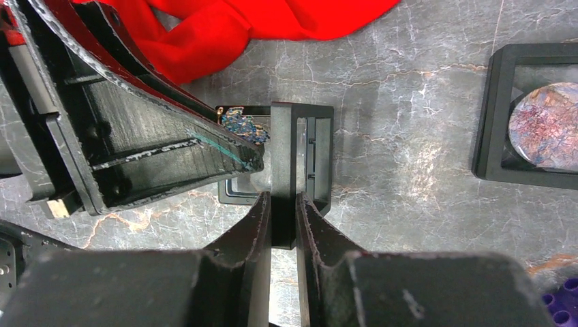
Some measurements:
Moving forward 8 inches along where it's aimed, does the hand stay short of the garment at pixel (x=189, y=51)? (Y/N)
N.
Tool tip moves 4 inches along its heading. Still short of the black square display box at pixel (x=549, y=54) afterwards? (Y/N)
N.
What is the distance between the camera and the round mottled pink stone at pixel (x=542, y=129)? Roughly is fine.
Maybe 6 inches.
Could you work out how far sideways the hand must move to line up with the black square display box at pixel (x=549, y=54)? Roughly is fine.
I'd say 5 inches right.
distance left right from fingers to the round mottled pink stone at pixel (x=542, y=129)? Roughly is fine.
Probably 5 inches right.
